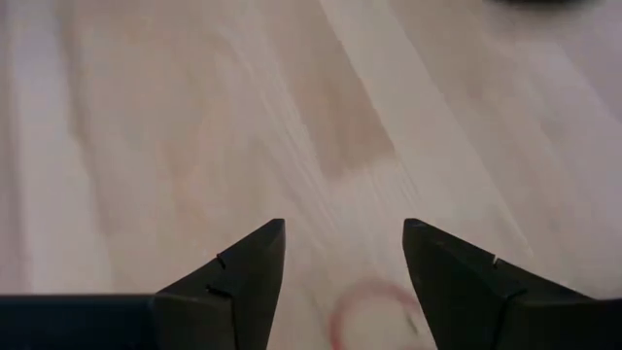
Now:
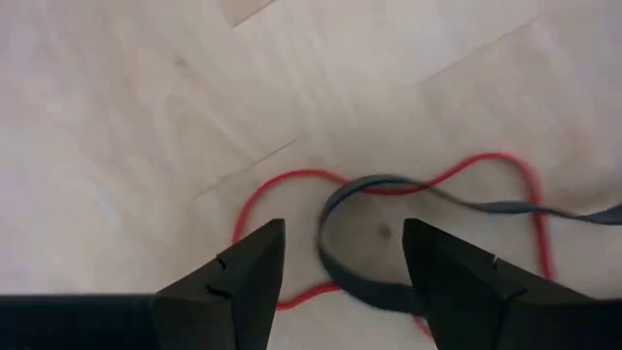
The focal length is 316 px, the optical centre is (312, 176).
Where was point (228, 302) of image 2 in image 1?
on the gripper
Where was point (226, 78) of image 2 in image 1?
[320, 204]
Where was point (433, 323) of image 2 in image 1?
on the gripper
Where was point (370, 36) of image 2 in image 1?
[409, 194]
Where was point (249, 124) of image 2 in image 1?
[329, 234]
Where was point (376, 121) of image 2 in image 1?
hidden
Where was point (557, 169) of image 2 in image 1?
hidden
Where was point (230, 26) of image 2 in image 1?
[327, 176]
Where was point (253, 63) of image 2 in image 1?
[337, 198]
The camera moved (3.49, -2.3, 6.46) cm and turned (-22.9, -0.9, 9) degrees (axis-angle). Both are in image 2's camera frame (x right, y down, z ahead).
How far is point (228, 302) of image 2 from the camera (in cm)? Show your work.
Same point in image 1: it moves with the camera, so can't triangulate
Depth ≈ 5.7 cm
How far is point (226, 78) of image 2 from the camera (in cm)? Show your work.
Same point in image 1: (320, 204)
Lens distortion: small
With the camera's turn undone = (320, 204) rotated by (22.9, 0.9, -9) degrees = (320, 73)
Shift in x = 320 - 226 = 94 px
Pixels from centre = 320 - 312 = 8 px
Depth = (focal length × move right - pixels from centre × move ahead) / shift = (316 × 3.49 - 8 × 6.46) / 94 = (1102.84 - 51.68) / 94 = 1051.16 / 94 = 11.2 cm
